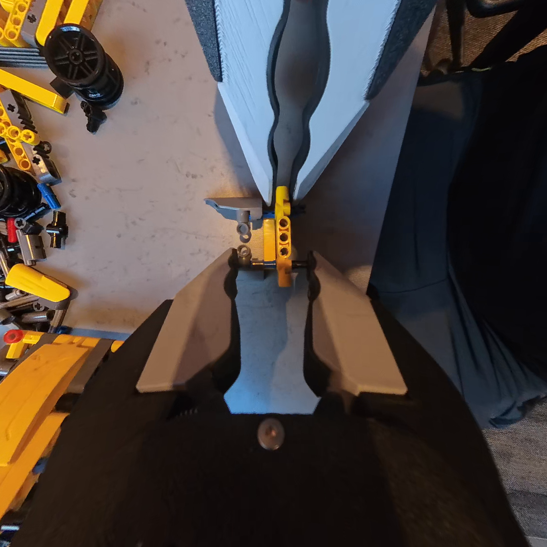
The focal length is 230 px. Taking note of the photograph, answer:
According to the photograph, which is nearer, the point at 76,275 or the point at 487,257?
the point at 76,275

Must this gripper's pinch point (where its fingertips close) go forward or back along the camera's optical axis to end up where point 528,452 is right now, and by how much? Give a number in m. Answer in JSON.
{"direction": "forward", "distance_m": 0.816}

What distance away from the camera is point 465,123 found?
250 millimetres

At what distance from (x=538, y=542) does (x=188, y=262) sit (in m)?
1.929

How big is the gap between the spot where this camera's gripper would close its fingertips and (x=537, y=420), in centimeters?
149.3

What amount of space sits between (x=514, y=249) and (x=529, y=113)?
0.399 feet

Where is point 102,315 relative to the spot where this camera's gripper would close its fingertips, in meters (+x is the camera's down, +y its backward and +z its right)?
(0.044, -0.008, -0.119)

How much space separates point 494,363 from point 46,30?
500 millimetres

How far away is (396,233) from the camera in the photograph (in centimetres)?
27.8

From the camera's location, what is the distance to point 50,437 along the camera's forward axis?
0.103 m

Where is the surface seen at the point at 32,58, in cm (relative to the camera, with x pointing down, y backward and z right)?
(-13.1, -13.9, -14.6)

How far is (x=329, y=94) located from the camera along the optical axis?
3.74 inches

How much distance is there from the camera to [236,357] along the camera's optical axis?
0.077 meters

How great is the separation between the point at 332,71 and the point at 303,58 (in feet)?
0.281

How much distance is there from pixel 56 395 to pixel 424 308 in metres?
0.345

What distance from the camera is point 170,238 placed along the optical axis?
0.516 feet

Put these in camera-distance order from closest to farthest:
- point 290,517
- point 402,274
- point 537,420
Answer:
1. point 290,517
2. point 402,274
3. point 537,420

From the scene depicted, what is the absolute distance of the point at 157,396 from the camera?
61mm

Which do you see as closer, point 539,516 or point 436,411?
point 436,411

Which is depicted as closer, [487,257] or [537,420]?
[487,257]

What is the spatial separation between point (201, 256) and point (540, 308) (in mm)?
296

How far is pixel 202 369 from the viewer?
0.219 feet

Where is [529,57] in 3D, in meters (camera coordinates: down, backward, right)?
(-0.238, -0.252, 0.281)

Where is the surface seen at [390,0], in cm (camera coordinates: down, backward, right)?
(-9.1, -7.6, 3.9)

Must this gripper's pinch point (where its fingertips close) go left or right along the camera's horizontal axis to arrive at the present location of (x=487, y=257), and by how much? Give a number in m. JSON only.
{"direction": "right", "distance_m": 0.220}

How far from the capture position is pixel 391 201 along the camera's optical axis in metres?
0.271

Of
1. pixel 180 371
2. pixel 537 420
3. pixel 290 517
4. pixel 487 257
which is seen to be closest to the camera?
pixel 290 517
